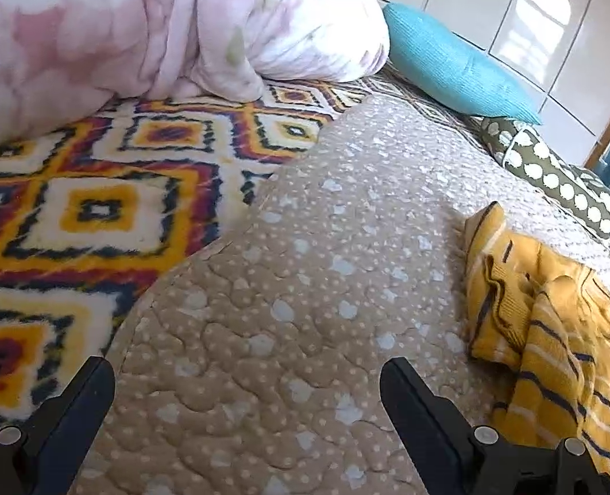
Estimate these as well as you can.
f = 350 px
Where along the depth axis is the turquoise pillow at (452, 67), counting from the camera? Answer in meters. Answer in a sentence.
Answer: From the viewpoint of this photo, the turquoise pillow at (452, 67) is 0.591 m away.
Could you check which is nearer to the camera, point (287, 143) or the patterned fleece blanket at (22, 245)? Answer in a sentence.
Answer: For point (287, 143) versus the patterned fleece blanket at (22, 245), closer to the camera is the patterned fleece blanket at (22, 245).
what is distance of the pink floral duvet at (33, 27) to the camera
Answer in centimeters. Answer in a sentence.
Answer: The pink floral duvet at (33, 27) has a depth from the camera of 14.4 cm.
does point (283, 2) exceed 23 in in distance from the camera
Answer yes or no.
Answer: no
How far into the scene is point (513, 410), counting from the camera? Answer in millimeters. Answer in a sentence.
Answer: The camera is separated from point (513, 410) by 170 mm.
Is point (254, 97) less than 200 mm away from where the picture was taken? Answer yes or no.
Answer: no
